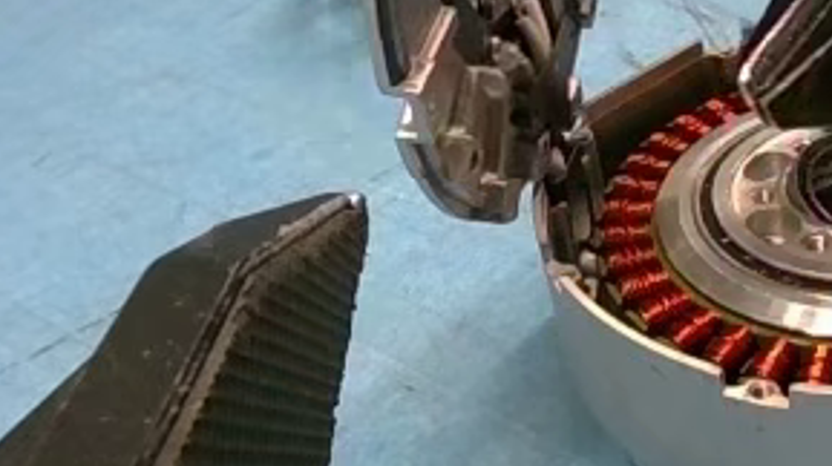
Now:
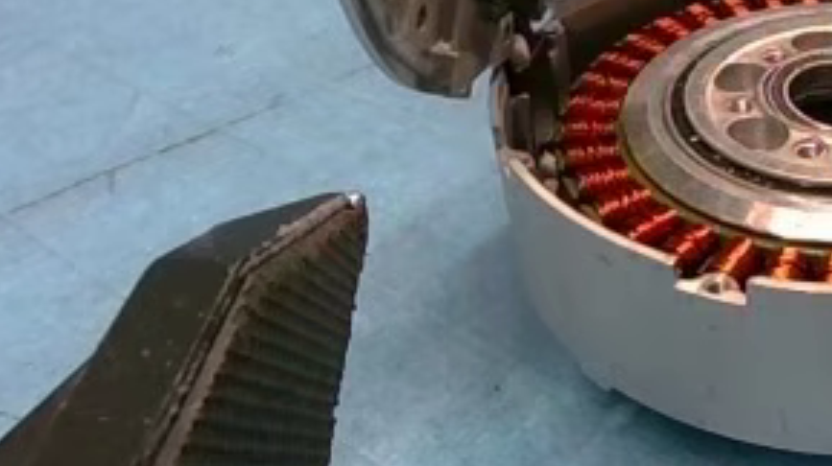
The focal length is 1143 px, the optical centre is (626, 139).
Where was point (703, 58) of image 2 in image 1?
[727, 157]
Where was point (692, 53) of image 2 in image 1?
[716, 151]
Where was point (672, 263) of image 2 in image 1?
[718, 372]
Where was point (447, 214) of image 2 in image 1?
[493, 310]
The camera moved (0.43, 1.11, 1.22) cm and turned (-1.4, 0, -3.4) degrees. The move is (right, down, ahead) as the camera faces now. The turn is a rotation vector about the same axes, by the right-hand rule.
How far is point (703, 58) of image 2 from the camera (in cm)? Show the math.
Same point in image 1: (727, 157)
Lens distortion: small
With the camera's turn undone = (727, 157) rotated by (1.4, 0, 3.4) degrees = (727, 135)
Parallax in y = 135 − 58 = 77 px
Pixels from centre = 135 − 139 = -4 px
Depth = (focal length × move down − pixels from centre × move ahead) / parallax = (1143 × 1.11 − (-4) × 1.22) / 77 = (1268.73 − (-4.88)) / 77 = 1273.61 / 77 = 16.5 cm
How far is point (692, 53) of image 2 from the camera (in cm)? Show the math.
Same point in image 1: (716, 151)
Lens distortion: small
With the camera's turn undone = (716, 151) rotated by (1.4, 0, 3.4) degrees = (716, 128)
Parallax in y = 128 − 53 = 75 px
Pixels from centre = 128 − 139 = -11 px
Depth = (focal length × move down − pixels from centre × move ahead) / parallax = (1143 × 1.11 − (-11) × 1.22) / 75 = (1268.73 − (-13.42)) / 75 = 1282.15 / 75 = 17.1 cm
